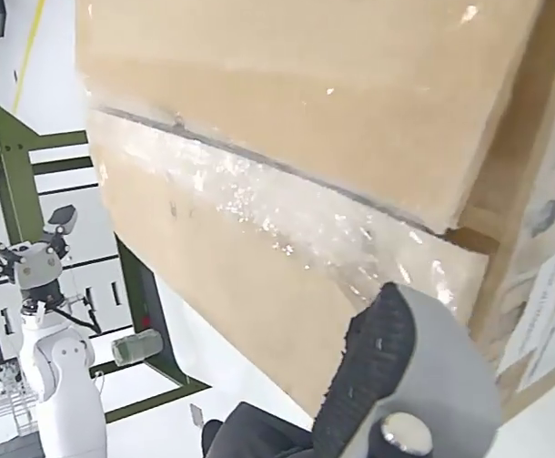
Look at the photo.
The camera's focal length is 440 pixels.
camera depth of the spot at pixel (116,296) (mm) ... 1840
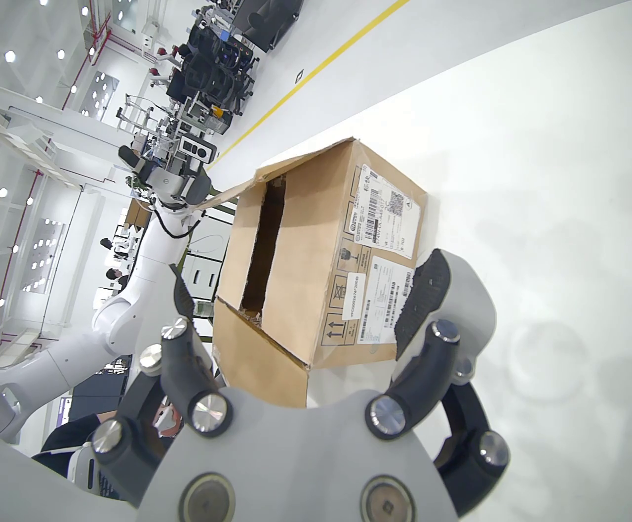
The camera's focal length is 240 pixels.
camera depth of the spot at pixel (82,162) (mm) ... 5026
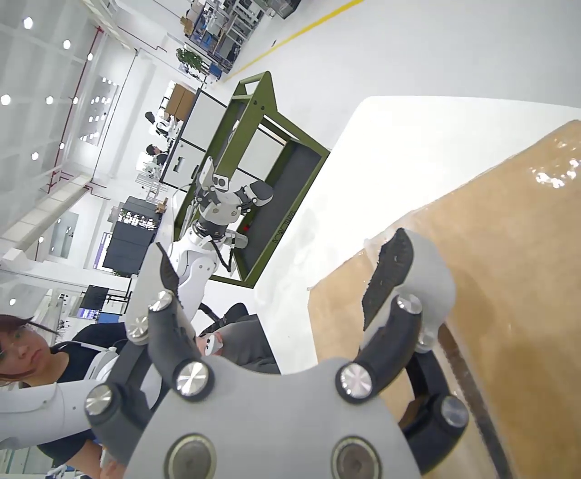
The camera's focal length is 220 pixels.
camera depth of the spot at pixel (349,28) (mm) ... 1700
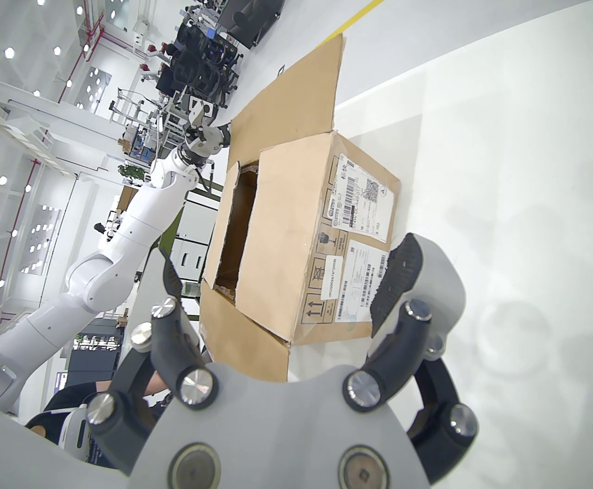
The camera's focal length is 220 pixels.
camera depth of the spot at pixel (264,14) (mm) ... 2780
